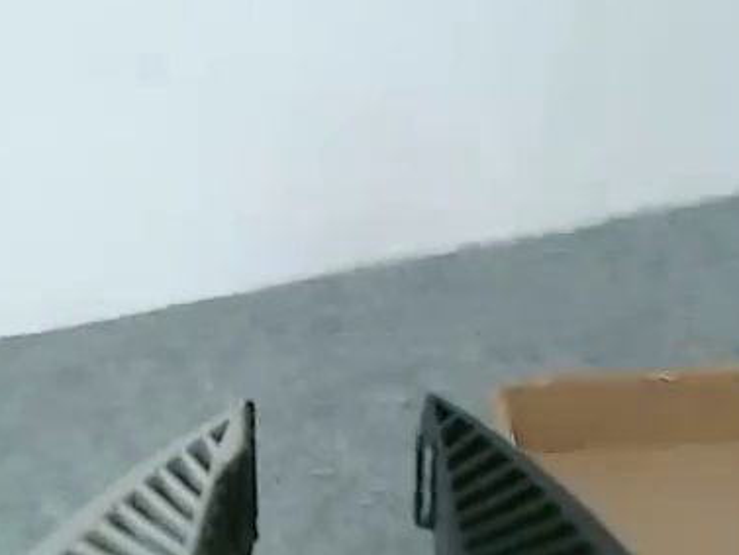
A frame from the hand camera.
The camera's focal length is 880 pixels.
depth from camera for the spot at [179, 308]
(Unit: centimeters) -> The camera is separated from the spot at [179, 308] by 52.3 centimeters.
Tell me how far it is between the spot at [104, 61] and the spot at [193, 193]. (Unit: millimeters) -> A string stretched from the spot at [104, 61] to the spot at [193, 193] would measure 92 millimeters.
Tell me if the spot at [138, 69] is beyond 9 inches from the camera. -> yep
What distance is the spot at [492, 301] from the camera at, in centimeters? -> Measured from the camera, the spot at [492, 301] is 52.2 centimeters away.
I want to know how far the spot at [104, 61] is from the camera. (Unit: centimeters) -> From the viewpoint of this photo, the spot at [104, 61] is 44.2 centimeters away.
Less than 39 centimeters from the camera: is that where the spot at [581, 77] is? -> nope
